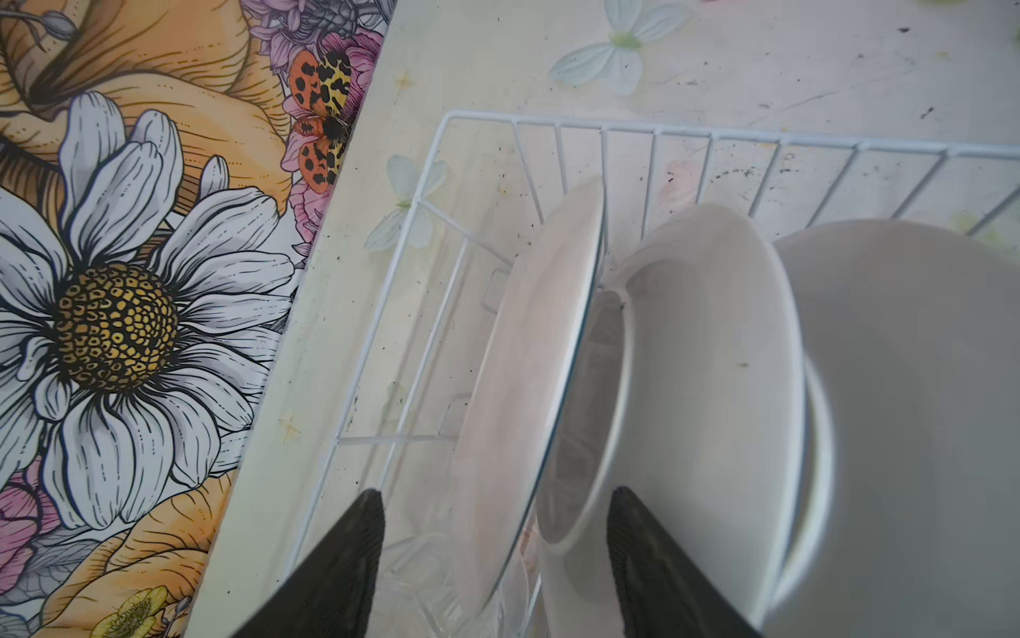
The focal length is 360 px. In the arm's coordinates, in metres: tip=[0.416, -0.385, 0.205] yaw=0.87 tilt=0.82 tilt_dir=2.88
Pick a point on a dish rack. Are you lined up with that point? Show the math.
Dish rack: pixel (688, 156)
Going straight down, the gripper lands at: (498, 511)
Offset right in the image ≈ 0.081 m
Offset up in the image ≈ 0.194 m
Image right, in the arm's axes = (cos(yaw), sin(yaw)) = (cos(0.87), sin(0.87)) = (0.645, 0.764)
Image up, in the arm's axes = (-sin(yaw), cos(yaw)) = (-0.764, 0.645)
Move = offset right · image right + offset up · image up = 0.081 · (0.645, 0.764) + 0.194 · (-0.764, 0.645) = (-0.096, 0.187) m
Target = tip + move = (0.416, -0.385) + (-0.096, 0.187) = (0.320, -0.198) m
Distance to move = √((-0.096)² + 0.187²) = 0.210 m
Lined up (within 0.02 m)? 0.210 ≥ 0.02, so no
